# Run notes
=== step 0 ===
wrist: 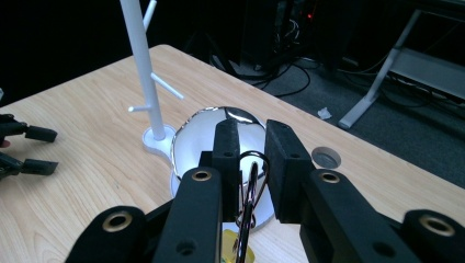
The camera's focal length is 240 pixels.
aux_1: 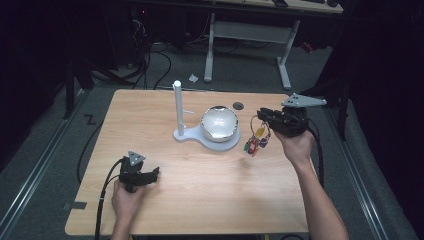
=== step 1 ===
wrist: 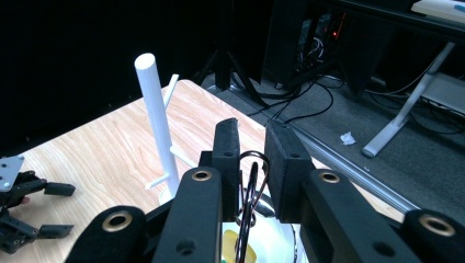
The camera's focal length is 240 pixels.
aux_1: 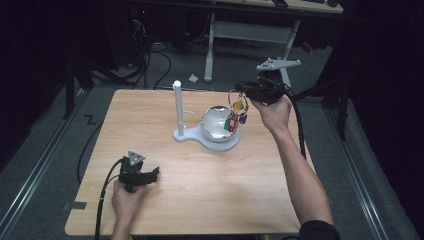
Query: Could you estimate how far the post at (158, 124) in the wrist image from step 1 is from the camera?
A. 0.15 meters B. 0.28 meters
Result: B
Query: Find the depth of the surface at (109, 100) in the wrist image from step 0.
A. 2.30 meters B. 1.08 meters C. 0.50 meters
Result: C
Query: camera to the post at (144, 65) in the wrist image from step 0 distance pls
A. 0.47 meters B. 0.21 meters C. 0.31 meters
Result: C
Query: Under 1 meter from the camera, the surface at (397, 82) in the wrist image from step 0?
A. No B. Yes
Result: A
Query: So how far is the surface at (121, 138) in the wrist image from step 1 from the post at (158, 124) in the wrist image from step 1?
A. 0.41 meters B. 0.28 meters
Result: B
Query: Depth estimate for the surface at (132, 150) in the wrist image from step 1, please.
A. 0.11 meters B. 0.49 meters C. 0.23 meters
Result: B
